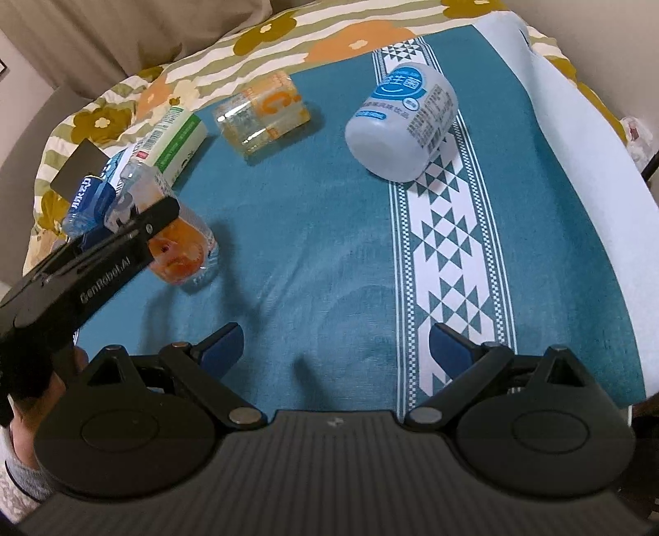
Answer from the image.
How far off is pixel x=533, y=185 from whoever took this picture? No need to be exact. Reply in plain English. In camera coordinates, pixel x=533, y=185 has a depth of 18 cm.
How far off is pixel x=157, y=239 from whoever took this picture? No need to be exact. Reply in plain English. In camera coordinates, pixel x=157, y=239 has a depth of 19 cm.
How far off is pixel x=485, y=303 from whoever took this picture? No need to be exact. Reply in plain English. In camera coordinates, pixel x=485, y=303 has a depth of 17 cm.
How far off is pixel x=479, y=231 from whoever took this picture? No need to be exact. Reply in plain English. In camera coordinates, pixel x=479, y=231 has a depth of 19 cm.
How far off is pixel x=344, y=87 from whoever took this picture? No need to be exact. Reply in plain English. In camera coordinates, pixel x=344, y=87 has a depth of 30 cm.
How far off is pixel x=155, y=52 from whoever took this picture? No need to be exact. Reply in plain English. In camera coordinates, pixel x=155, y=52 has a depth of 116 cm.
